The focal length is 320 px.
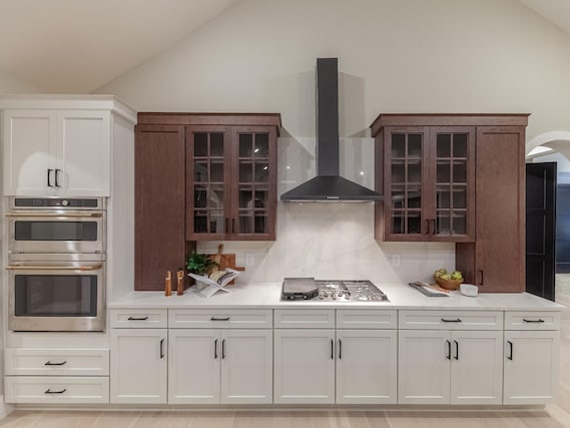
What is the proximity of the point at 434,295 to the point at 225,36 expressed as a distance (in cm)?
313

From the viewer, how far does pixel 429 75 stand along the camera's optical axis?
3213mm

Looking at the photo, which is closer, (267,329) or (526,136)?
(267,329)

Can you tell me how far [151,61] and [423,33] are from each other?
2737 millimetres

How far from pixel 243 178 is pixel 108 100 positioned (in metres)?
1.22

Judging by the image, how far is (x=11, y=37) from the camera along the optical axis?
7.71ft

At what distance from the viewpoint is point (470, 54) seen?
3.21 metres

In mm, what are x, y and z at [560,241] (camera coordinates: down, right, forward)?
(725, 7377, 8558)

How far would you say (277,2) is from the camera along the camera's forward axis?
10.6 ft

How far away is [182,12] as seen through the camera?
2.93 metres

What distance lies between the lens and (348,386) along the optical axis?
2527 mm

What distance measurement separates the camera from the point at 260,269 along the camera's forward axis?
3254 mm

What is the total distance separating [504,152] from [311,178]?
1.72 metres

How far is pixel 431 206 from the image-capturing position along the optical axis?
112 inches

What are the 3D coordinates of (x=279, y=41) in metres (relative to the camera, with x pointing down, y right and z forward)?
(-1.73, -0.05, 3.23)

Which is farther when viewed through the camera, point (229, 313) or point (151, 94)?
point (151, 94)

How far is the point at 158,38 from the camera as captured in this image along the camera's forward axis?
3.05 m

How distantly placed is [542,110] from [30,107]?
181 inches

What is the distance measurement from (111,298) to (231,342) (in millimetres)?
1016

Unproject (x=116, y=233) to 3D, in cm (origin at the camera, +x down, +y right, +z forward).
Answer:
(16, -137, 263)
